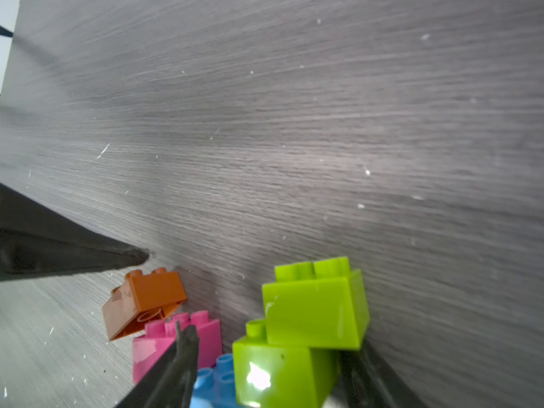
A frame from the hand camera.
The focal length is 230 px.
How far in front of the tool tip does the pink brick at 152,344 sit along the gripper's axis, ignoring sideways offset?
8 millimetres
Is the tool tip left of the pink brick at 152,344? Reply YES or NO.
NO
